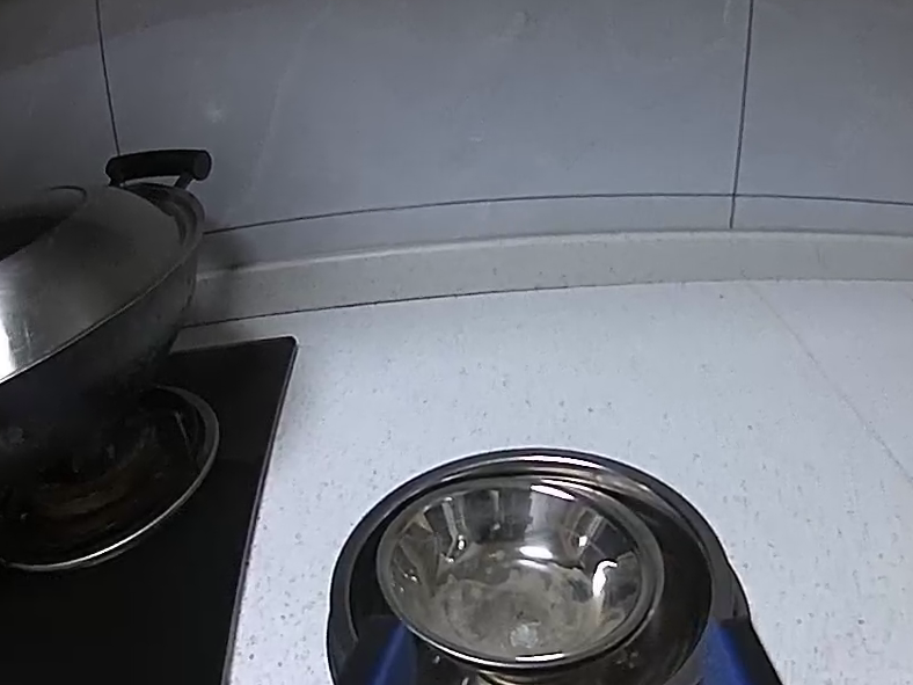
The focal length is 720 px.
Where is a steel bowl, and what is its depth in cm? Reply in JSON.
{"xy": [510, 573], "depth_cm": 36.8}
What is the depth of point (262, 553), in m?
0.399
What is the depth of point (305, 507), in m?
0.433
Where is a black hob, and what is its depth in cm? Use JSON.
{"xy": [110, 656], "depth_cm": 32.4}
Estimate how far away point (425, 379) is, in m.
0.549
